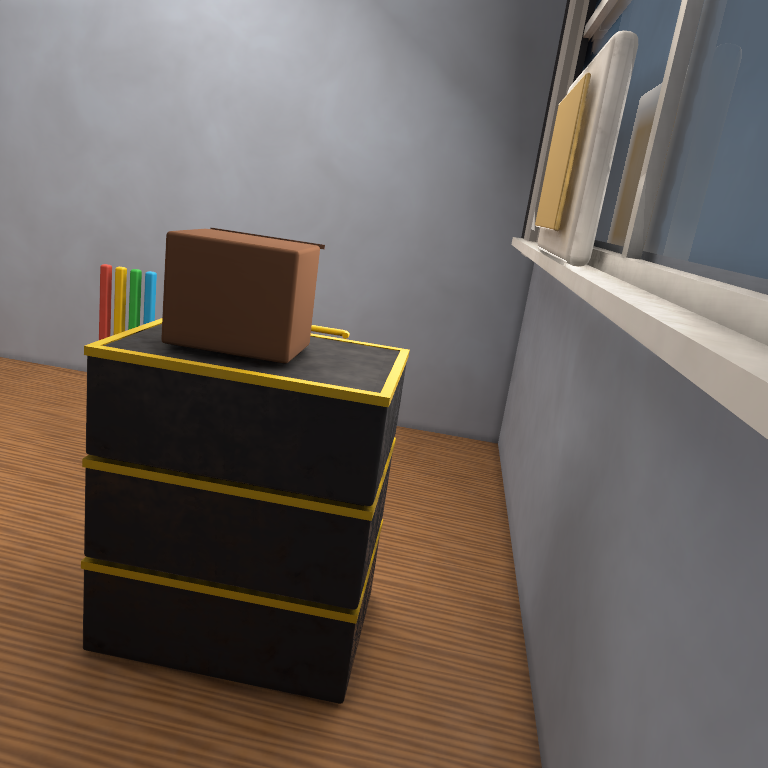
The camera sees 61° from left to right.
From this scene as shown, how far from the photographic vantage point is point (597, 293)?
90.7 cm

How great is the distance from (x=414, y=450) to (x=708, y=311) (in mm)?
2172

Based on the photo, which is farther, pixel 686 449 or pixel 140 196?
pixel 140 196

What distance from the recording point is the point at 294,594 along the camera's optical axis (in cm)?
130.8

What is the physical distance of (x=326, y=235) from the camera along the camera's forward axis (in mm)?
2915

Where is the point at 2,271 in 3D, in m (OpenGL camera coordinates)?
(-1.844, 0.544, -3.148)

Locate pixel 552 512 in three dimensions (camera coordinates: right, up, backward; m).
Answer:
(0.411, -0.313, -1.588)

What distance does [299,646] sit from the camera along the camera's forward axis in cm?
133.9

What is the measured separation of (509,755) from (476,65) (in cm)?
246.1

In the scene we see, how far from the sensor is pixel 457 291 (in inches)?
114.50

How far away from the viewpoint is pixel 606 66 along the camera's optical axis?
1176 millimetres

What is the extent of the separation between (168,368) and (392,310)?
1832 millimetres

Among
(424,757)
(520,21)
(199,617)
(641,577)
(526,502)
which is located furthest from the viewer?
(520,21)

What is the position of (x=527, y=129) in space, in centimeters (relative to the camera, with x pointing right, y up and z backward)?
(59.6, 105.6, -270.3)

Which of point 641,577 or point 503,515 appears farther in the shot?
point 503,515

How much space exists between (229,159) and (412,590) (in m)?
2.047

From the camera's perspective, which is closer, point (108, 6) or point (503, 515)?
point (503, 515)

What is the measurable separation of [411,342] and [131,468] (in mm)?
1859

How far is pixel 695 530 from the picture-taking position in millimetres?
769

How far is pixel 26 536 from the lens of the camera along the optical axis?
1796 millimetres

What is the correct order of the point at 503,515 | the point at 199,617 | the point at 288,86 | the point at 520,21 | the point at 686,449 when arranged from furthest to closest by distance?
the point at 288,86 > the point at 520,21 > the point at 503,515 > the point at 199,617 > the point at 686,449

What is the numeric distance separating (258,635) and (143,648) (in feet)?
0.857

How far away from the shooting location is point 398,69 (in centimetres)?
270.4
